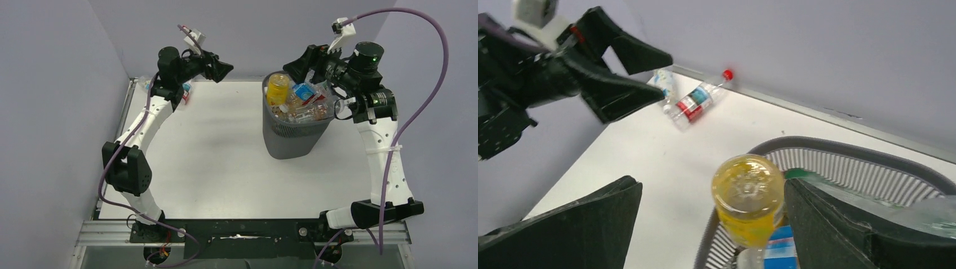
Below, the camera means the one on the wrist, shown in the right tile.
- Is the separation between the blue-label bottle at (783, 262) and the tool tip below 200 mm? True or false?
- True
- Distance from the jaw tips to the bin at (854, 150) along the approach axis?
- About 111 mm
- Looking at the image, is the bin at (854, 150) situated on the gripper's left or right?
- Right
